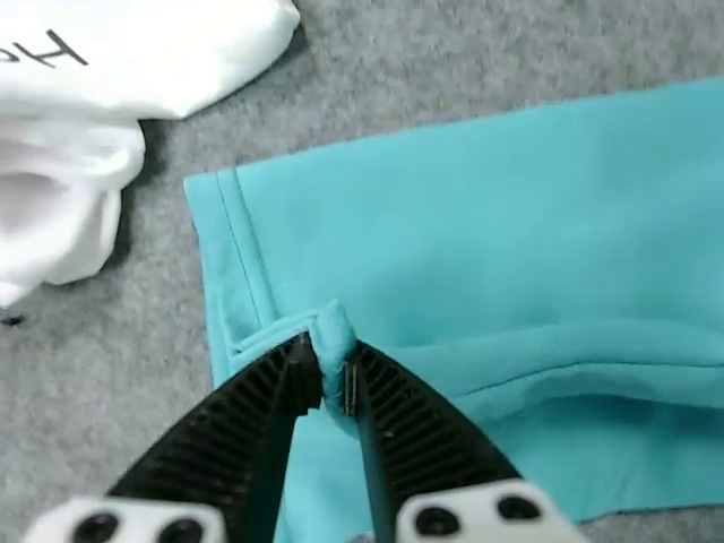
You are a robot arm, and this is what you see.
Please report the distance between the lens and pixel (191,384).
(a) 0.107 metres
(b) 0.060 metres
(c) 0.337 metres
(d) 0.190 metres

d

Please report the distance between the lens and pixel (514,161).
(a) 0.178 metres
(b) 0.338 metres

a

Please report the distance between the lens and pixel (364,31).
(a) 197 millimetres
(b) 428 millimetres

a

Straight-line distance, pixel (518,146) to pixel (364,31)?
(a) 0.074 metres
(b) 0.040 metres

a

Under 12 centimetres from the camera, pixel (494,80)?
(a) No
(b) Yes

a

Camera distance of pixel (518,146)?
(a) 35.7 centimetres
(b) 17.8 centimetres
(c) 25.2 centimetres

b

